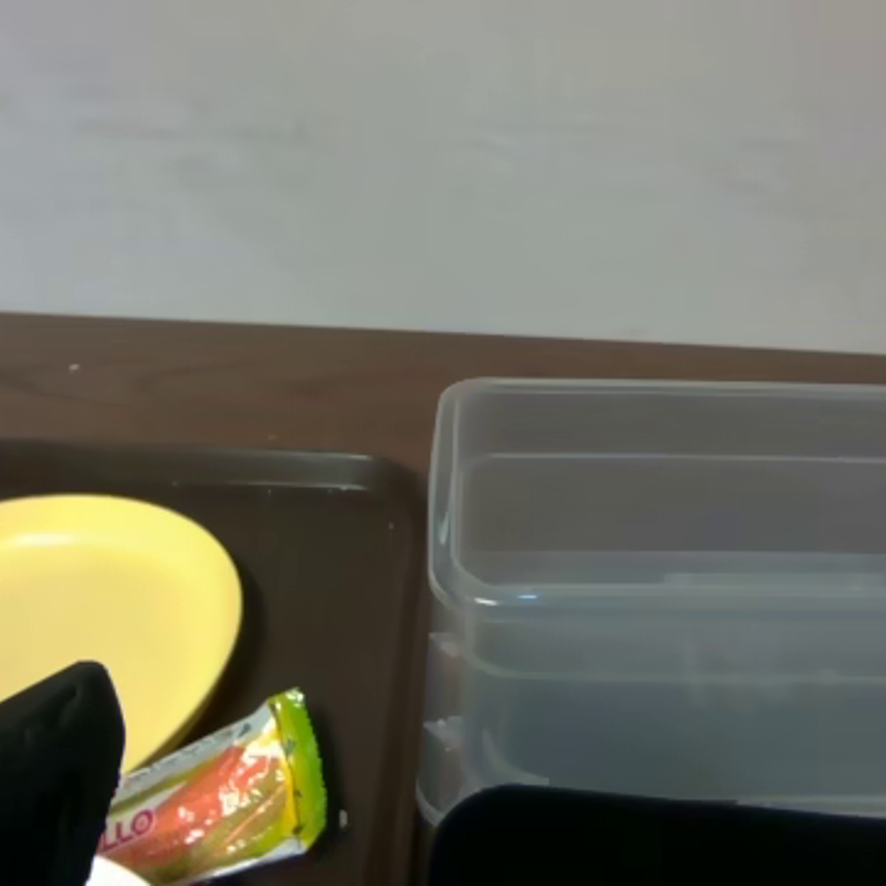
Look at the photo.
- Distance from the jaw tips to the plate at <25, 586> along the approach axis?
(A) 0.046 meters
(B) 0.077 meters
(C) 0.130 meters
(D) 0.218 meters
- D
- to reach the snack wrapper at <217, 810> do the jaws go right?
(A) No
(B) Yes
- A
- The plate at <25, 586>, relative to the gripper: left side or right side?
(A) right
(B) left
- B
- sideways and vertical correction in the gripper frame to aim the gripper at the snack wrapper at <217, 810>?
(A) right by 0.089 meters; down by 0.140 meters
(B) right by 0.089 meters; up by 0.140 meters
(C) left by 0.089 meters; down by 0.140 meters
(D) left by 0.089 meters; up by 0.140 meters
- C
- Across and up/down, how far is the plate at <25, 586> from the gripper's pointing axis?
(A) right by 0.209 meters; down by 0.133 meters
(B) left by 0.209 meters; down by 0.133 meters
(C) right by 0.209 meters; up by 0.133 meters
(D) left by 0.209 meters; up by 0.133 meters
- B
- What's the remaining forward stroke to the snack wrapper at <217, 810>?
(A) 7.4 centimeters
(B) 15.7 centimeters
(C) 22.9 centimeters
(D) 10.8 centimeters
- D
